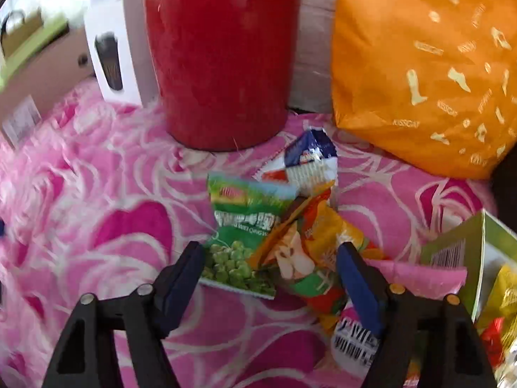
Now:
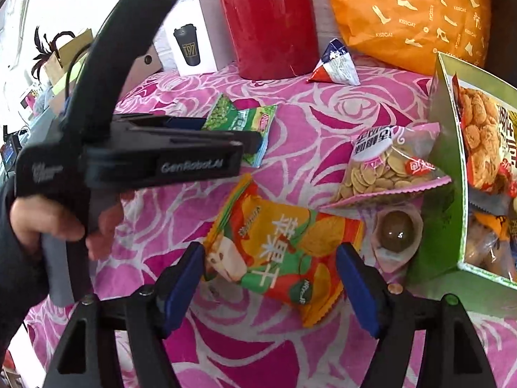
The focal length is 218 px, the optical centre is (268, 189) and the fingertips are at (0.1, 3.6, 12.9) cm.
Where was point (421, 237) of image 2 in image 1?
out of view
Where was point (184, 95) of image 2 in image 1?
[87, 157]
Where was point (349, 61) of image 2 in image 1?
[331, 169]
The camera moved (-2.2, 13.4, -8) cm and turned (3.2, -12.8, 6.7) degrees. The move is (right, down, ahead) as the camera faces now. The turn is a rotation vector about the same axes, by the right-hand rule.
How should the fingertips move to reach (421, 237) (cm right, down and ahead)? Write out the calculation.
In image 1: out of view, so can't triangulate
Depth ≈ 11.1 cm
Right of the camera ≈ 9.7 cm
Down from the camera ≈ 3.1 cm
From the fingertips = (right, down, depth) − fingertips = (9.7, 3.1, 11.1) − (0.1, 3.6, 12.9) = (9.6, -0.5, -1.8) cm
If I closed now, would that point be between the fingertips? no
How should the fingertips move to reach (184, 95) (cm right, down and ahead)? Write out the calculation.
In image 1: (87, 157)
Lens distortion: too large to triangulate
Depth ≈ 28.3 cm
Right of the camera ≈ -12.5 cm
Down from the camera ≈ -13.8 cm
From the fingertips = (right, down, depth) − fingertips = (-12.5, -13.8, 28.3) − (0.1, 3.6, 12.9) = (-12.6, -17.4, 15.4) cm
If I closed now, would that point be between the fingertips? no
